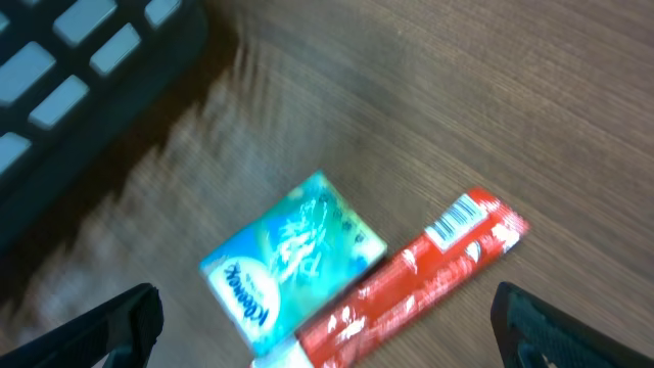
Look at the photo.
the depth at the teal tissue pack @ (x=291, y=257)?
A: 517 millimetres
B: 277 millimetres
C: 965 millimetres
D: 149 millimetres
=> D
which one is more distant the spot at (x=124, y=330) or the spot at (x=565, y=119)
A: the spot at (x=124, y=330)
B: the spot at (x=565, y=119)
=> B
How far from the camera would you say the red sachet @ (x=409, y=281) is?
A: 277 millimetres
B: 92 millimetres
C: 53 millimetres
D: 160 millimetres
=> D
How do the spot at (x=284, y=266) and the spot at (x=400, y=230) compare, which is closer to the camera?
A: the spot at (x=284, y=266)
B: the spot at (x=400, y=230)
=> A
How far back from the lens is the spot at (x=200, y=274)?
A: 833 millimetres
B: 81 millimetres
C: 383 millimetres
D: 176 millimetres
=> D
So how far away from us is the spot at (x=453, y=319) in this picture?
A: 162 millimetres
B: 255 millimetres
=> A
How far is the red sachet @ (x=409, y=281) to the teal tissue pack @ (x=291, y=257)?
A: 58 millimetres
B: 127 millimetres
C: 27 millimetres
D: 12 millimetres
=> A
